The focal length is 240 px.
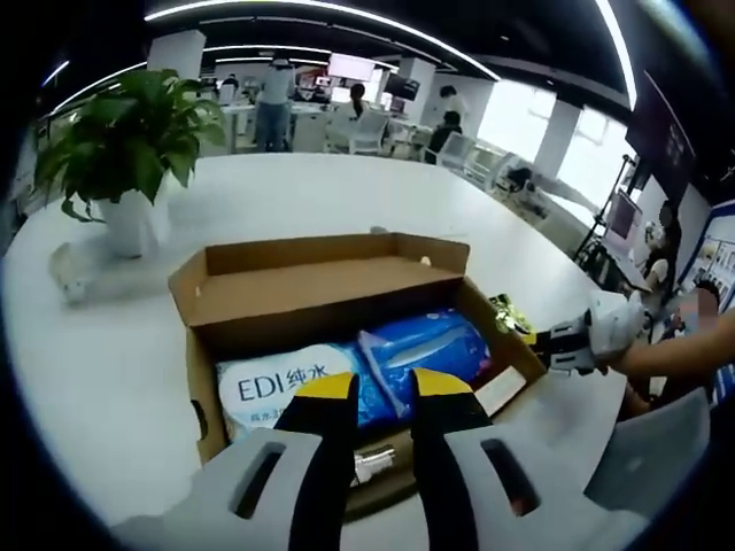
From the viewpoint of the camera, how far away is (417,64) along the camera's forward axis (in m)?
4.577

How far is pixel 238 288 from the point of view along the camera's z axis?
0.231 meters

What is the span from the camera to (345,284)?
0.839ft

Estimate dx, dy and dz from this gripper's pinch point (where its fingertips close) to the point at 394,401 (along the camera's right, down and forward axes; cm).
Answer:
(1.7, 6.4, 5.9)

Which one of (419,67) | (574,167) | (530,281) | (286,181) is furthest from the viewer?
(419,67)

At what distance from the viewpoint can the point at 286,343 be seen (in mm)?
203

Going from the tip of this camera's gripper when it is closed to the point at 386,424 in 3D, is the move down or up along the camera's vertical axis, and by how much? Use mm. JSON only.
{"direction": "down", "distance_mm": 83}

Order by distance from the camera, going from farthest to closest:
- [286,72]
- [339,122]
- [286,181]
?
[339,122], [286,72], [286,181]

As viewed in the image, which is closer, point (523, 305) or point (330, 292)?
point (330, 292)

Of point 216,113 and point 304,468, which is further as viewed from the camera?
point 216,113

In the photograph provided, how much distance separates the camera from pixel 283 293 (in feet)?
0.739

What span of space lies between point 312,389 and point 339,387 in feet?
0.037

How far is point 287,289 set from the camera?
0.234 meters

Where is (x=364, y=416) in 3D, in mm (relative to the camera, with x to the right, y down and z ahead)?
(-10, 118, 165)

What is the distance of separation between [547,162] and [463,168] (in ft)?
8.959

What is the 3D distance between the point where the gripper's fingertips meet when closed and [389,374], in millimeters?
87

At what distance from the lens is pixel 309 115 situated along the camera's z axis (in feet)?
8.109

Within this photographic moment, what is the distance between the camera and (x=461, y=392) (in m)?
0.078

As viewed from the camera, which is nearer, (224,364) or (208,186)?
(224,364)

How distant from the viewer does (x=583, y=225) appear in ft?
4.968

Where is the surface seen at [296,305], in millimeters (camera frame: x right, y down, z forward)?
(-68, 33, 194)

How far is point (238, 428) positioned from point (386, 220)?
0.474 meters

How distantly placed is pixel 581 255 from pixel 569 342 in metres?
1.997

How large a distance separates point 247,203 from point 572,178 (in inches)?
202.82

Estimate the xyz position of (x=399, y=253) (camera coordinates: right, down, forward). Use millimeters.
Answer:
(35, -21, 400)

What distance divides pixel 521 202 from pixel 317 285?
448.9 cm

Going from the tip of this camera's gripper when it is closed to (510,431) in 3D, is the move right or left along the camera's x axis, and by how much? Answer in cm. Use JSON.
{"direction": "right", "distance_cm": 4.0}
